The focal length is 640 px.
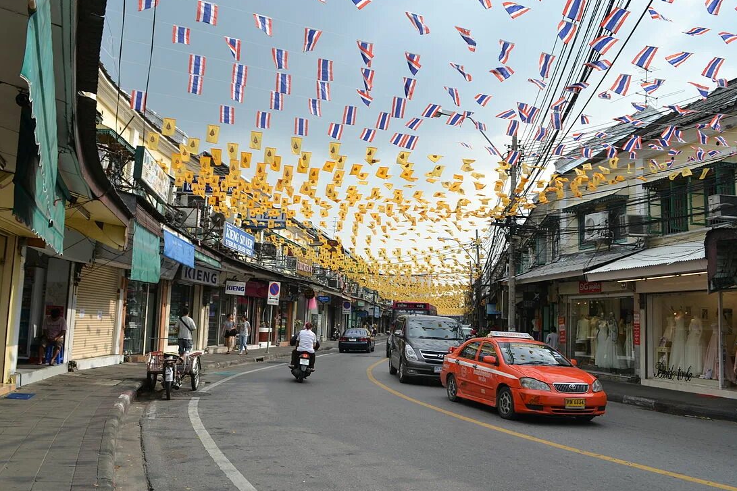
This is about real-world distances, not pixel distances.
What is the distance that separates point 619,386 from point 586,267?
4.15 metres

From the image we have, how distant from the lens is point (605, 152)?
22.8 metres

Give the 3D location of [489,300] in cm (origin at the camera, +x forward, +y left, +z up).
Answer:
(4660, -877, -402)

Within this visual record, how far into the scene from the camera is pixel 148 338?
24.2 metres

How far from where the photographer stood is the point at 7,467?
21.0 feet

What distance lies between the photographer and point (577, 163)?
2720 cm

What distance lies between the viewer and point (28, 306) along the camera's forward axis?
16.4m

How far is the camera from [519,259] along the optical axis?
1458 inches

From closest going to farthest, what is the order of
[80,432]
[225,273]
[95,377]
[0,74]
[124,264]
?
[0,74] → [80,432] → [95,377] → [124,264] → [225,273]

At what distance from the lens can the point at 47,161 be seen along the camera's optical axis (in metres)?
5.75

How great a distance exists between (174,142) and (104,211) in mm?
14411

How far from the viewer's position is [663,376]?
1981 cm

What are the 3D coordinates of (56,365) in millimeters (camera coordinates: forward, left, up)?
(15940, 7806, -2990)

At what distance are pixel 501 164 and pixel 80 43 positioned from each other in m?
13.9

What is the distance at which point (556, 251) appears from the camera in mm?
28782

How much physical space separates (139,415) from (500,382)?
6472 mm

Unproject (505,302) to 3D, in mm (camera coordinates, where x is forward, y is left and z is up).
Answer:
(41876, -8936, -3741)

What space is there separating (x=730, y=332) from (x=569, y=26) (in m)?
11.6

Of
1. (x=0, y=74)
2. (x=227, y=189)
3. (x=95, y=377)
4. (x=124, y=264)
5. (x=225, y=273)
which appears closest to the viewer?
(x=0, y=74)

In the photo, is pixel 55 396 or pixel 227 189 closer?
pixel 55 396

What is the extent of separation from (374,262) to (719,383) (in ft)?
95.6

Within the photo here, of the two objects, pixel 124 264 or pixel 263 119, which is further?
pixel 124 264

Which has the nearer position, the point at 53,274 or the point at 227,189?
the point at 53,274
